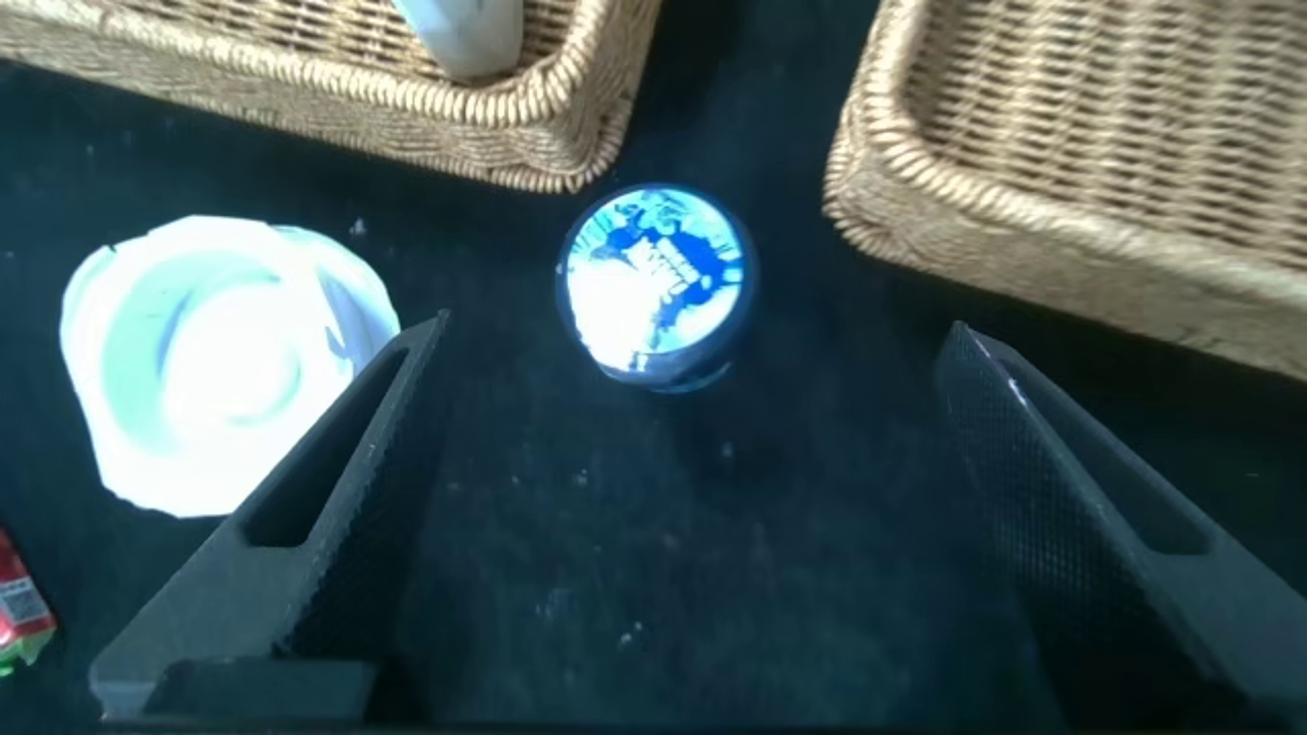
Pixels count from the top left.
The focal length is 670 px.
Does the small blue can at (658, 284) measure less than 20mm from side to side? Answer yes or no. No.
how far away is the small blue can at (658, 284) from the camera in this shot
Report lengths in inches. 5.8
